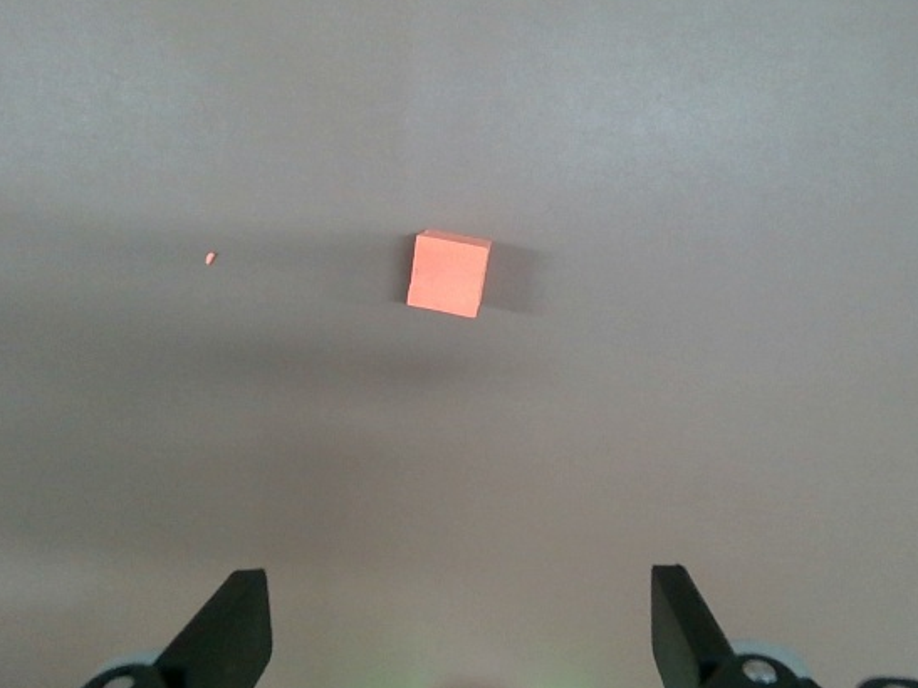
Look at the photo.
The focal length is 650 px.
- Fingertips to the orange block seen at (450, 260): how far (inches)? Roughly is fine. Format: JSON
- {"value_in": 16}
